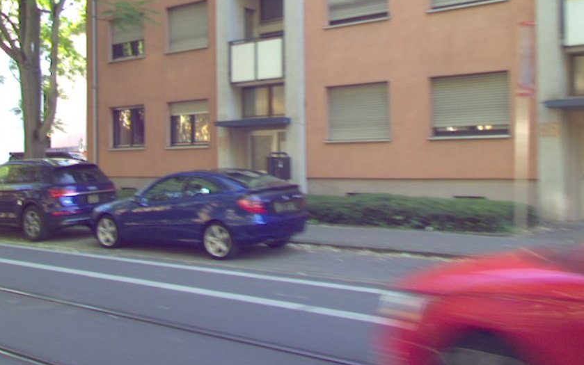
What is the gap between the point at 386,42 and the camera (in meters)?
16.7

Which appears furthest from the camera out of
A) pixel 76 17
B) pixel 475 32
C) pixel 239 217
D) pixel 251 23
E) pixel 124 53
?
pixel 76 17

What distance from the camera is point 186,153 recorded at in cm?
2074

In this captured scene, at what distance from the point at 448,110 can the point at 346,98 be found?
271 centimetres

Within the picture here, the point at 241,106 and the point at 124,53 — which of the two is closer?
the point at 241,106

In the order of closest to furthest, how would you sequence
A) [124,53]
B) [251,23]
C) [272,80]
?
[272,80] < [251,23] < [124,53]

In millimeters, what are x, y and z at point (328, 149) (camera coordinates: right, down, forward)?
(922, -815, 17806)

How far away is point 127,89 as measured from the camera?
22.3 meters

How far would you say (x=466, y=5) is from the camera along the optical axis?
15607 mm

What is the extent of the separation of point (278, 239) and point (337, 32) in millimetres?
8138

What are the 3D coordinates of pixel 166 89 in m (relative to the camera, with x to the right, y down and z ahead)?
(-3.90, -2.82, 21.20)

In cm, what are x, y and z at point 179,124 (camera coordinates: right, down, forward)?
(-354, -177, 2160)

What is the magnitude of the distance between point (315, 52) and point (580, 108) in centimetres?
645

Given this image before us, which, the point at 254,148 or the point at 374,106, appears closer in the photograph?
the point at 374,106

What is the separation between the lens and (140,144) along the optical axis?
22643 mm

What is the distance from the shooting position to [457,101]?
15978 mm

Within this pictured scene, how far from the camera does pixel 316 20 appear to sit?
17.9 metres

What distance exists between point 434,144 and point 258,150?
17.7 feet

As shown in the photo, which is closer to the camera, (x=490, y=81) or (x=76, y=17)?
(x=490, y=81)

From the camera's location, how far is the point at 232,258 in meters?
10.8

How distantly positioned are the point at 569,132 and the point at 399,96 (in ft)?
12.4

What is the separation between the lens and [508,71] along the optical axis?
1519 centimetres

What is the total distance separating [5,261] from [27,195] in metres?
3.20
